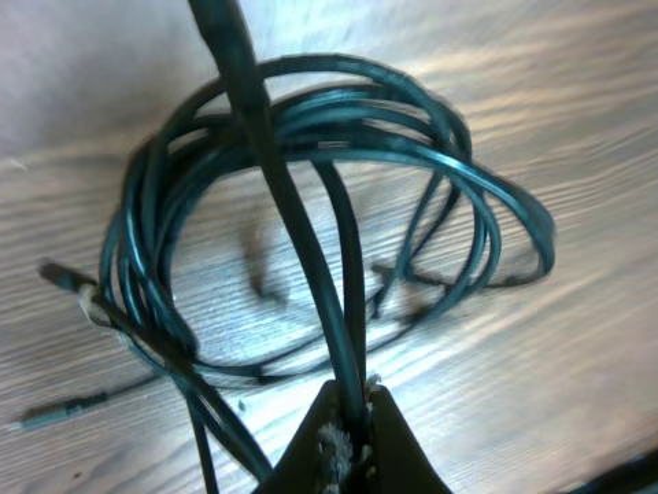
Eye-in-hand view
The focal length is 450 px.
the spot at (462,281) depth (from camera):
0.263 meters
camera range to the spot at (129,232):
0.203 meters
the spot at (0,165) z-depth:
0.199 meters
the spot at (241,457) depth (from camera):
0.271 meters
